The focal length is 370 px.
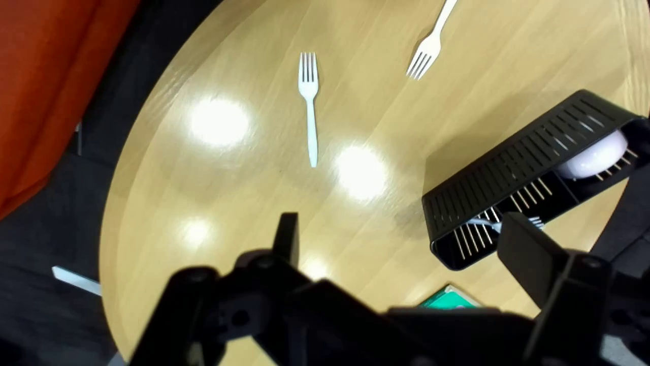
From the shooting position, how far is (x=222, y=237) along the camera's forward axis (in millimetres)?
632

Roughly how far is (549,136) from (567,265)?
0.403 m

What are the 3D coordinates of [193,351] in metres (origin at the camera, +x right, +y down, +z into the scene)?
(-0.030, 0.037, 0.082)

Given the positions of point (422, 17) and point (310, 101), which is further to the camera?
point (310, 101)

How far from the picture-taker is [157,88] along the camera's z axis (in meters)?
0.508

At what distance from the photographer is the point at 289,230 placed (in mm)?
138

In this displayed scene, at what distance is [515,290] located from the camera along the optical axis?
653 mm

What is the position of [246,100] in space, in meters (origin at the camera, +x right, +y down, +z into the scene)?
(-0.112, -0.114, 0.508)

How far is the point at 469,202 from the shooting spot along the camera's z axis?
478mm

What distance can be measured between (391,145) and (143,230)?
1.413 ft

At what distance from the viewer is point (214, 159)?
557 mm

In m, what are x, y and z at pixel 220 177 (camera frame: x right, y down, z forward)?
(-0.164, -0.012, 0.571)

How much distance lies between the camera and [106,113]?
106.3 cm

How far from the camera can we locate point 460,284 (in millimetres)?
656

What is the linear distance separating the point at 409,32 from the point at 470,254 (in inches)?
11.61

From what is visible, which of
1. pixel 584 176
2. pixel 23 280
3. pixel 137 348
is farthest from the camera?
pixel 23 280

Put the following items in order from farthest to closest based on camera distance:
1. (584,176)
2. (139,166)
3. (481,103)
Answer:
(139,166) > (481,103) > (584,176)

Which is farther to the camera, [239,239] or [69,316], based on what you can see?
[69,316]

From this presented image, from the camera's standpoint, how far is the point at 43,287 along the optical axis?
1.458 m

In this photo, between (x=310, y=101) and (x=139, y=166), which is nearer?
(x=310, y=101)

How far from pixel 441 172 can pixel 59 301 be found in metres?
1.635

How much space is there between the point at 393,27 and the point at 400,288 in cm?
44.1

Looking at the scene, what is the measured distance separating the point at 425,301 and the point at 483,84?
39.9 centimetres
